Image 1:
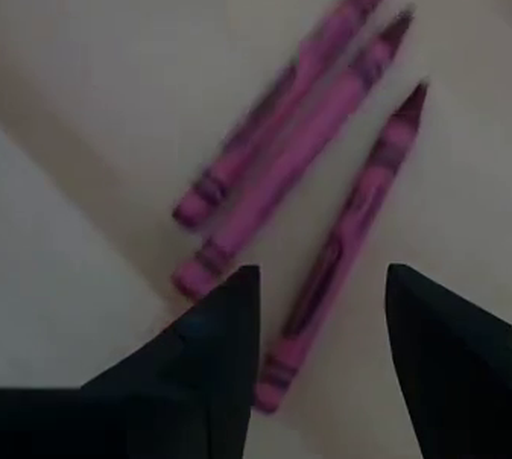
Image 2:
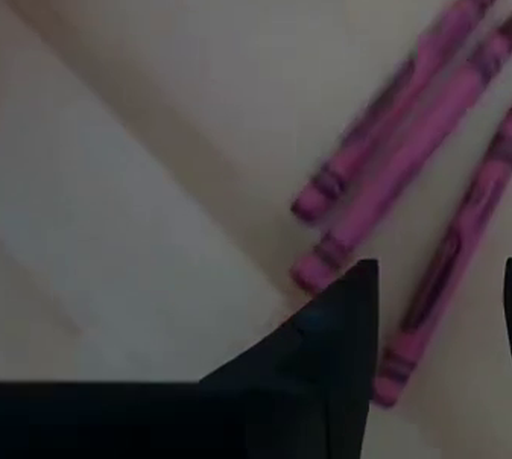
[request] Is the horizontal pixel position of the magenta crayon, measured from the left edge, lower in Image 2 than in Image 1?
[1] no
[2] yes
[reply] 1
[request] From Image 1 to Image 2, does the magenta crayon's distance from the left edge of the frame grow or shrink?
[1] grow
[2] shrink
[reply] 1
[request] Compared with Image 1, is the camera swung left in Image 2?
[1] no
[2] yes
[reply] 2
